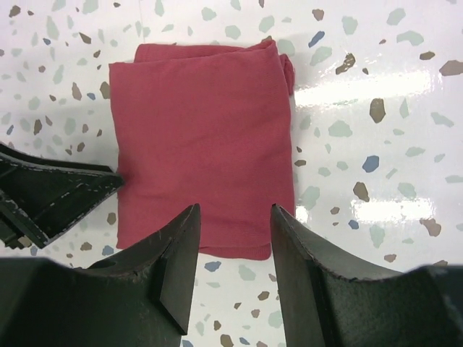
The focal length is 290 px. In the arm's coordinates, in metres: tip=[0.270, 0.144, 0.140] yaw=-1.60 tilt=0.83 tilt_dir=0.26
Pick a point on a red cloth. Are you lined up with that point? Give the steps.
Red cloth: at (201, 113)
Spot straight below the gripper: (273, 186)
Offset right in the picture: about -0.064 m
Offset up in the picture: about 0.066 m
Picture right, in the arm's axes = (cos(yaw), sin(yaw)) = (cos(-1.60), sin(-1.60)) = (-0.029, -1.000)
Picture up, in the arm's axes = (-sin(yaw), cos(yaw)) = (1.000, -0.029)
Move = offset right * picture right + offset up * picture up = -0.064 * (-0.029, -1.000) + 0.066 * (1.000, -0.029) = (0.068, 0.062) m
Goal = tip + move = (0.270, 0.144) + (0.068, 0.062) = (0.338, 0.206) m
Distance to move = sqrt(0.068^2 + 0.062^2) = 0.092 m
Lined up (within 0.02 m)? 0.092 >= 0.02, so no
